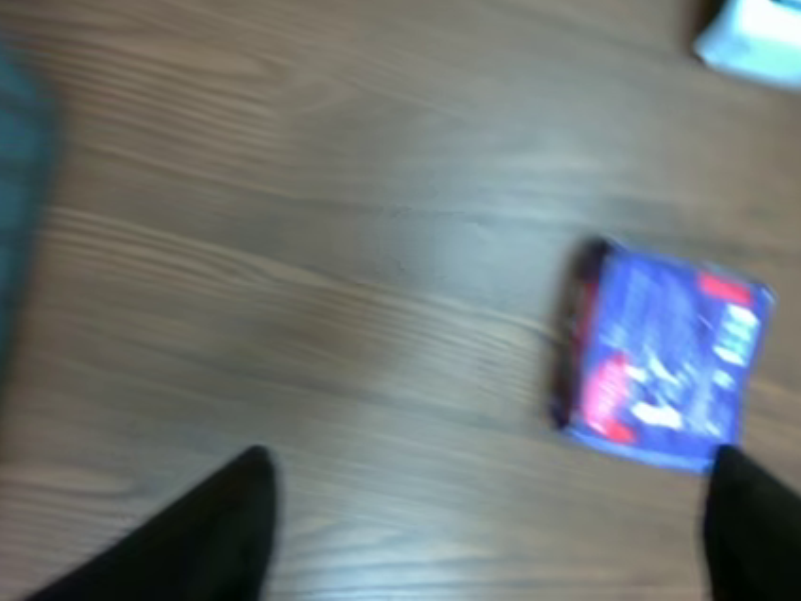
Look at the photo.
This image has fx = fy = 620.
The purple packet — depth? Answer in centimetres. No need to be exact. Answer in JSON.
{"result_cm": 38}
